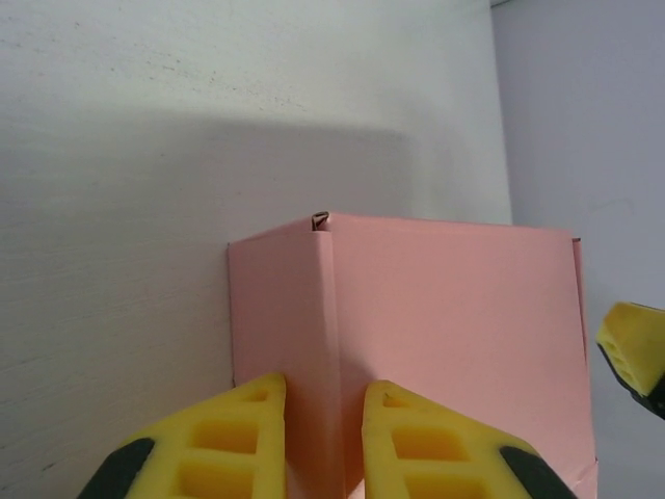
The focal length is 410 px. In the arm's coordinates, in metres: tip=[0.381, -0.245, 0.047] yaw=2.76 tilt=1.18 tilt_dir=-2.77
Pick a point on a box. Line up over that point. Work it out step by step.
Box: at (447, 332)
Spot straight below the gripper: (233, 391)
Error right in the picture ≈ 0.019 m
Error up in the picture ≈ 0.015 m
Picture right, in the arm's axes = (cos(yaw), sin(yaw)) = (cos(2.76), sin(2.76)) = (-0.928, 0.372)
Picture up, in the arm's axes = (-sin(yaw), cos(yaw)) = (-0.372, -0.928)
Move = error right · picture right + error up · picture up = 0.019 · (-0.928, 0.372) + 0.015 · (-0.372, -0.928) = (-0.023, -0.007) m
New position = tip + move = (0.381, -0.245) + (-0.023, -0.007) = (0.358, -0.252) m
Length of the move = √((-0.023)² + (-0.007)²) = 0.024 m
Lined up already (within 0.02 m)? 0.024 ≥ 0.02, so no
